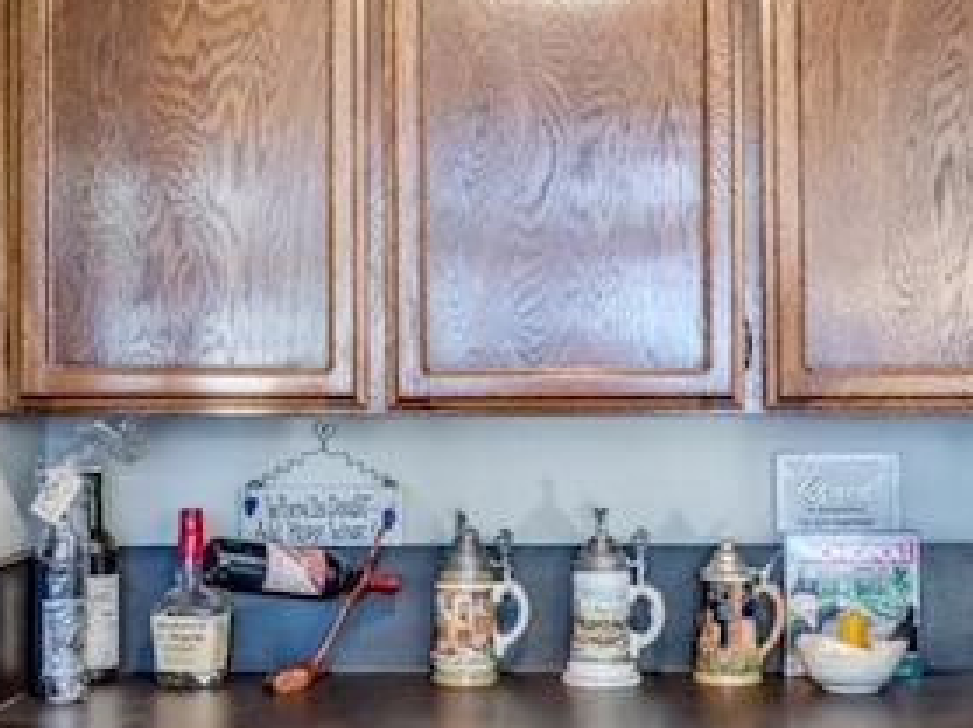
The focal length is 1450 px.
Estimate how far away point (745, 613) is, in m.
2.250
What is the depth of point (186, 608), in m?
2.227
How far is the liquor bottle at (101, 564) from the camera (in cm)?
225.0
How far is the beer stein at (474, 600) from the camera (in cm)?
223.8
